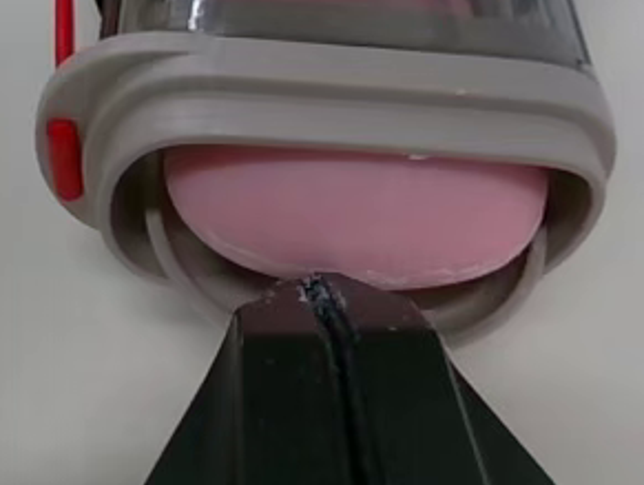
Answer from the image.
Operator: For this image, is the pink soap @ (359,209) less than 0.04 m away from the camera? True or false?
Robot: False
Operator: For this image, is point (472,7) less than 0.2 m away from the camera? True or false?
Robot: True
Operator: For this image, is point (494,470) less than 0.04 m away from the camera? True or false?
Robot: False
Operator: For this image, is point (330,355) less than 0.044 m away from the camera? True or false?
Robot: False
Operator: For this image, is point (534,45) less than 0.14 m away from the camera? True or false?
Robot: True
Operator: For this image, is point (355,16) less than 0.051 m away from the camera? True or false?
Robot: False
